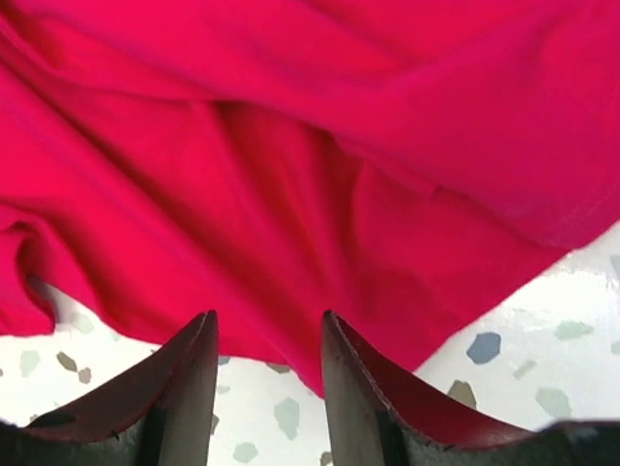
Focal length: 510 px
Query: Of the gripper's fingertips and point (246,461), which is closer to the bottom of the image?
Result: Point (246,461).
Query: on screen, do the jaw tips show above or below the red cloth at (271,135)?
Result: Below.
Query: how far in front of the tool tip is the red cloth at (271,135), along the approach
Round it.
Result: 0.10 m.
